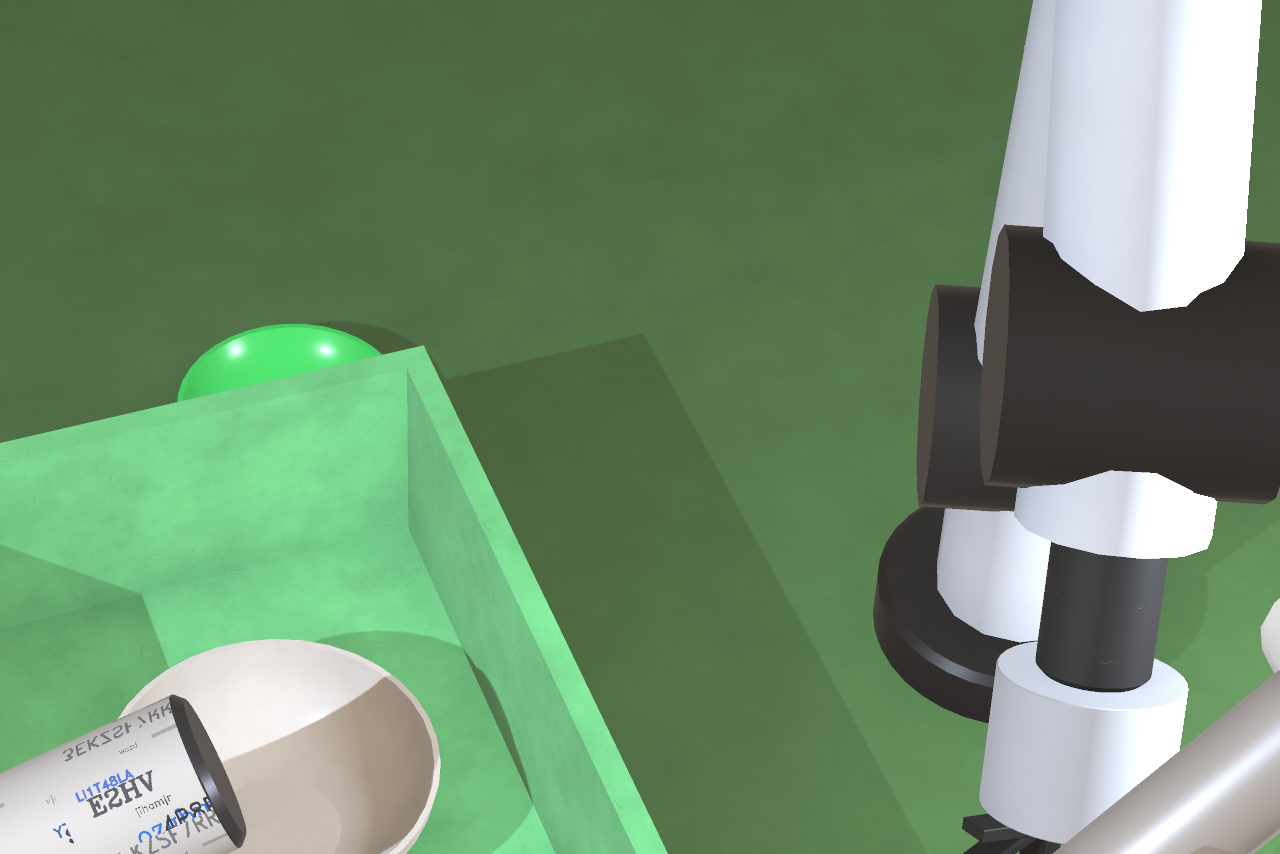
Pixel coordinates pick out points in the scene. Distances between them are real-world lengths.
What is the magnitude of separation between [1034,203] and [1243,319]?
154 millimetres

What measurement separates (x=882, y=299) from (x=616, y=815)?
0.51m

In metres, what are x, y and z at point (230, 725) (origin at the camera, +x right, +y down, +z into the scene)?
(-0.200, 0.146, 1.699)

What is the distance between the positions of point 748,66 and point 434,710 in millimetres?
543

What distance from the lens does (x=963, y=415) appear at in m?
1.63

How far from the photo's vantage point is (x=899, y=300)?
1964 millimetres

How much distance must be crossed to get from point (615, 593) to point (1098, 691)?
404mm

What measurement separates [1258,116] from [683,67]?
34.7cm

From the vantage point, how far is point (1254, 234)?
2.02m

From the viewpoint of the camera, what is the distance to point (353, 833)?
1.67 m

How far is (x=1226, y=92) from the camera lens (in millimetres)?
1368

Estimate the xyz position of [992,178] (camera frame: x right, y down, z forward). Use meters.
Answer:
(0.207, -0.146, 2.042)

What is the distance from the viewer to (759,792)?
1.71 meters

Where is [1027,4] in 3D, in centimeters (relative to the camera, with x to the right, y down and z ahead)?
(24.0, -26.2, 215.9)

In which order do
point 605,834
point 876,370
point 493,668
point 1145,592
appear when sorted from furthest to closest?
1. point 876,370
2. point 493,668
3. point 605,834
4. point 1145,592

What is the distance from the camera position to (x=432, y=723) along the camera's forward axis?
1728 millimetres

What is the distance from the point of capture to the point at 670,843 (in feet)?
5.53

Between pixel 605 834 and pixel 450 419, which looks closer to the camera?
pixel 605 834

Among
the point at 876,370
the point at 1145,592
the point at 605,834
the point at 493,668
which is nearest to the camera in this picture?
the point at 1145,592

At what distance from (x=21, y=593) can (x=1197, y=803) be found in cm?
70.3

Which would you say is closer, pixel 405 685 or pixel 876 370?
pixel 405 685

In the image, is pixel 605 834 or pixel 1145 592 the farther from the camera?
pixel 605 834

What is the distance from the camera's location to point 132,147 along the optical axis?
2030 mm
